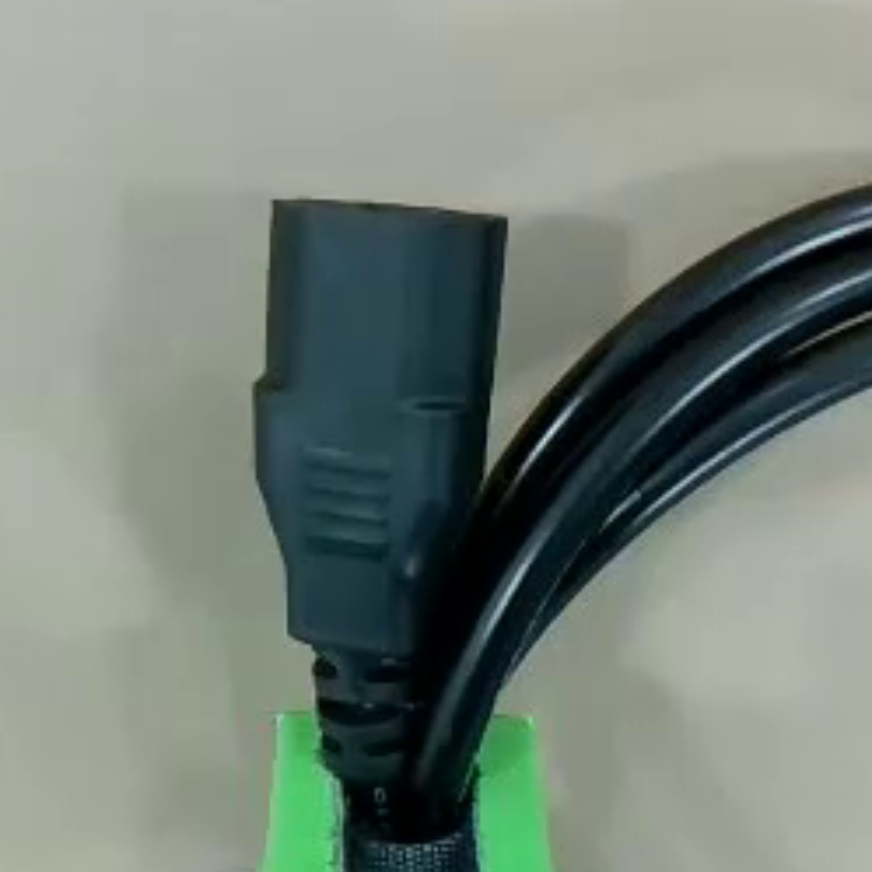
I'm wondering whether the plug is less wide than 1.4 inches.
Yes
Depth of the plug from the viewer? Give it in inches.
4.5
